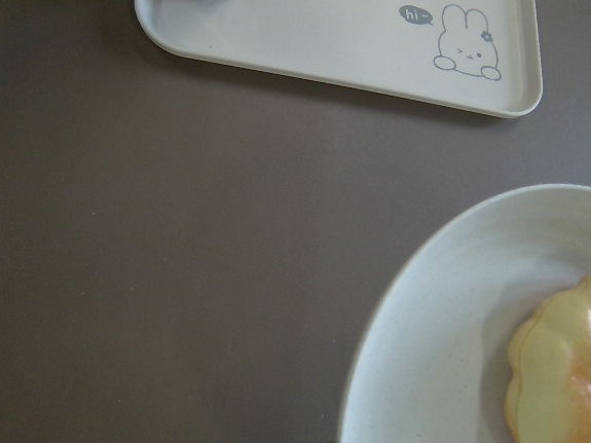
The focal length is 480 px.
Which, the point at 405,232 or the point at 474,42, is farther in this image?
the point at 474,42

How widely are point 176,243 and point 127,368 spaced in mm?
75

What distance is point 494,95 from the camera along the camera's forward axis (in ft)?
1.227

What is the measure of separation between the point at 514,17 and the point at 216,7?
9.89 inches

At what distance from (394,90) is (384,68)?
2.3 centimetres

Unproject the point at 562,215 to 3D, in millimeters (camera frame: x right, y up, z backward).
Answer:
(111, 3, -196)

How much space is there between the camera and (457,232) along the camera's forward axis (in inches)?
7.08

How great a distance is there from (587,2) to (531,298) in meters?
0.370

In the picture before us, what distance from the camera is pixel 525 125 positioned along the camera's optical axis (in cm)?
37.7

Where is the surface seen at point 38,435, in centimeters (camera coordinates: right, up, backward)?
(-13.3, -11.1, -25.0)

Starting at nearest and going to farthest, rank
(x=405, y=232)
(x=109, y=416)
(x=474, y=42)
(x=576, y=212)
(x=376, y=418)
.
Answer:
(x=376, y=418) < (x=576, y=212) < (x=109, y=416) < (x=405, y=232) < (x=474, y=42)

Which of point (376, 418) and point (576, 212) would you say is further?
point (576, 212)

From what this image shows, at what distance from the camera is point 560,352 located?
0.177 metres

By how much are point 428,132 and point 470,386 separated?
21.3 centimetres

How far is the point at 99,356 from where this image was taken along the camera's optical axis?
26.5cm

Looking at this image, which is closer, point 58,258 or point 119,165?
point 58,258

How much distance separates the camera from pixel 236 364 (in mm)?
282

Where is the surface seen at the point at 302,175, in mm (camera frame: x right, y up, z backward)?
(5, 31, -320)

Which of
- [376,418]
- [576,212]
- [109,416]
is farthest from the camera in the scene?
[109,416]

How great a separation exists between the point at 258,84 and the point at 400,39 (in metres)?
0.121

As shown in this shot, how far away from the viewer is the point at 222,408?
0.900ft

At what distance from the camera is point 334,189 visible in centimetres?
32.3

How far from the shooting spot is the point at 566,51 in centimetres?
40.8
